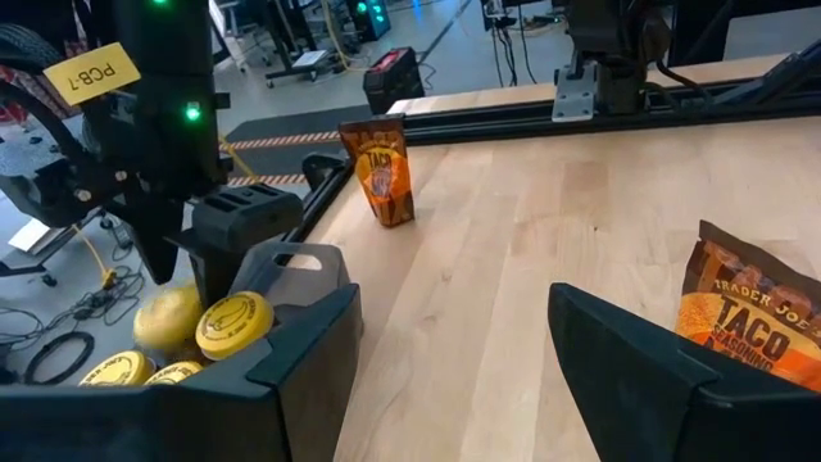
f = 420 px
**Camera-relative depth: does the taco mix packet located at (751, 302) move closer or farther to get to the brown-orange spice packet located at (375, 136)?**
Farther.

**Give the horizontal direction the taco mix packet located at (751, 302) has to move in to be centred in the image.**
Left.

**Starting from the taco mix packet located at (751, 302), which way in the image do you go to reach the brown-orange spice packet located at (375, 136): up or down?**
Up.

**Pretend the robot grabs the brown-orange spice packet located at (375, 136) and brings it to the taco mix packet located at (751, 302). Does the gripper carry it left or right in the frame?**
Right.

